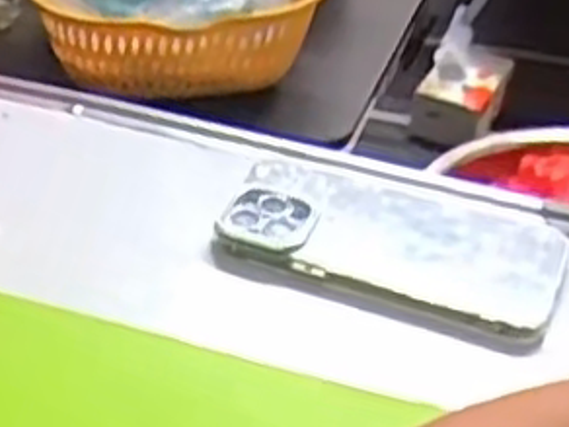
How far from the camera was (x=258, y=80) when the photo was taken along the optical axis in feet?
2.690

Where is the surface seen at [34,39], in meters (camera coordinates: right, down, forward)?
(-0.199, -0.139, 0.879)

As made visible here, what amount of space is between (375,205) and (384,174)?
0.034 metres

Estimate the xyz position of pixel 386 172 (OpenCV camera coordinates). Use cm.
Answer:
(5.4, -2.2, 62.0)

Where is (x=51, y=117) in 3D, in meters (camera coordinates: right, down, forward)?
(-0.134, -0.056, 0.639)

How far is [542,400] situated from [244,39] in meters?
0.433

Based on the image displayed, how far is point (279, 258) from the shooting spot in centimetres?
54.9

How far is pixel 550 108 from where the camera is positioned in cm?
163.2

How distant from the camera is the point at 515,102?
1632 mm

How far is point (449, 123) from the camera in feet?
4.745

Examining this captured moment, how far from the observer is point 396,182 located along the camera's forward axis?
23.92 inches

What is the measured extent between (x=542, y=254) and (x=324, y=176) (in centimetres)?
11.5

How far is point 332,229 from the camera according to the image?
572 mm

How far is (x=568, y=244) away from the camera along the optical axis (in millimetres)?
584

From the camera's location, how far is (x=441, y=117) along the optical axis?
1.439 metres
